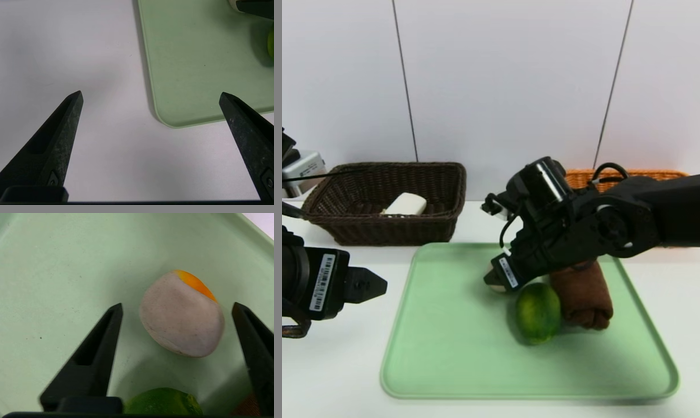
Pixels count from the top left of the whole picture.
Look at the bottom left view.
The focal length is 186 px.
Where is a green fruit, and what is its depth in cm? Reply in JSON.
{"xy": [162, 401], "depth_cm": 11.5}
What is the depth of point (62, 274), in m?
0.157
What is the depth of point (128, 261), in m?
0.153
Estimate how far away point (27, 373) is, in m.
0.163
